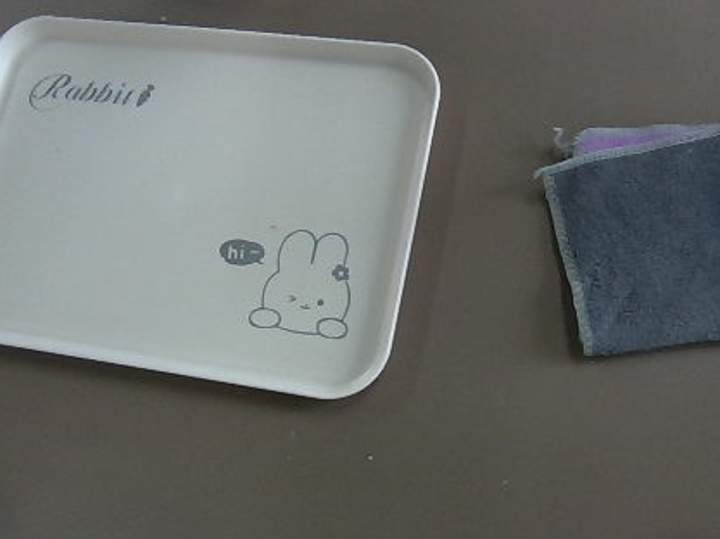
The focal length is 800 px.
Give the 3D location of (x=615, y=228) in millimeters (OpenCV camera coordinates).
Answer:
(143, -23, 439)

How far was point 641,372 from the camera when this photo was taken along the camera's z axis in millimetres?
422

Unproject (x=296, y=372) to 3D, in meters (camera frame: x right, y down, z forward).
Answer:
(-0.037, 0.059, 0.460)

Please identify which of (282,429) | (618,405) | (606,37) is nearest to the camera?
(618,405)

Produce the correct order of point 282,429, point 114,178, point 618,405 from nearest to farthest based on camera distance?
1. point 618,405
2. point 282,429
3. point 114,178

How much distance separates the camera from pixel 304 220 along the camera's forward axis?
48.7cm

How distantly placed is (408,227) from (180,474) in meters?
0.192

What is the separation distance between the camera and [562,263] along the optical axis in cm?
44.8

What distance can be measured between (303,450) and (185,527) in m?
0.078

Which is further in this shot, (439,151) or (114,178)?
(114,178)

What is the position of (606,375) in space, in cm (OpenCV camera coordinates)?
(13.4, 5.8, 42.5)

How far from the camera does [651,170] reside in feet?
1.460

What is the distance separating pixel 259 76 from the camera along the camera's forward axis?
522 mm

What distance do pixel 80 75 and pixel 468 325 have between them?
31.3 cm

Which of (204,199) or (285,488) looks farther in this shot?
(204,199)

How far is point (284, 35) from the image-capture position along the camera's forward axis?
0.515 meters

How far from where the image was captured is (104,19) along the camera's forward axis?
0.560 meters

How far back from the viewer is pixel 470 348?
44.5 centimetres

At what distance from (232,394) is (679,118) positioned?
306mm

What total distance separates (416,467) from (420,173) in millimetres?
169

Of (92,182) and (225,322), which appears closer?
(225,322)

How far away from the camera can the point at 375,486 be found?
1.421 ft

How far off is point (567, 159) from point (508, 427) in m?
0.155
